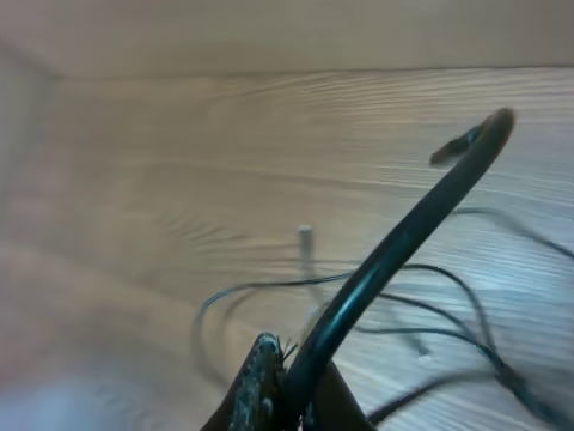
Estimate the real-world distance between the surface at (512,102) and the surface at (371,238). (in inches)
About 8.9 in
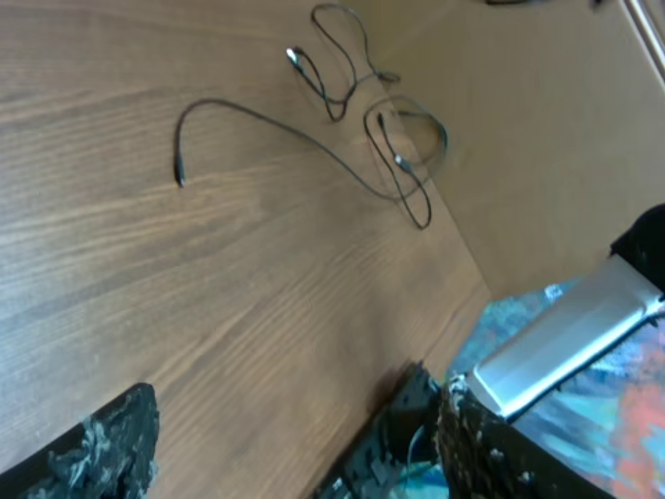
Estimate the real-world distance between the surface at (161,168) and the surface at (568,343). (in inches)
About 17.5 in
